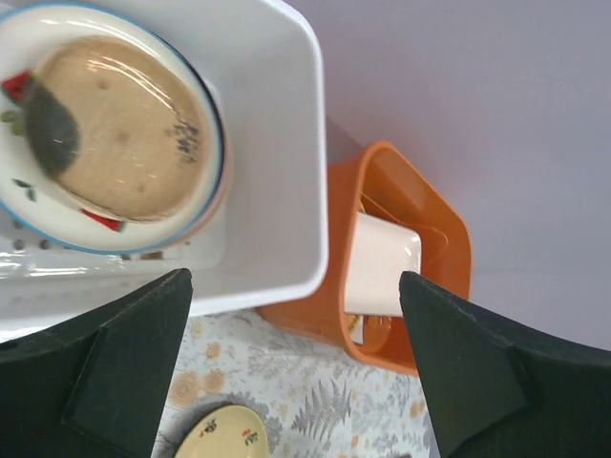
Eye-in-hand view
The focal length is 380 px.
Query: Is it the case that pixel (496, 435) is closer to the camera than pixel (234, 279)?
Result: yes
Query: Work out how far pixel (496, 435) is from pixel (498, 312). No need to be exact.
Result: They're about 102 cm apart.
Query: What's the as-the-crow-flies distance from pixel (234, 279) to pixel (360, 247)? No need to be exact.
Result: approx 25 cm
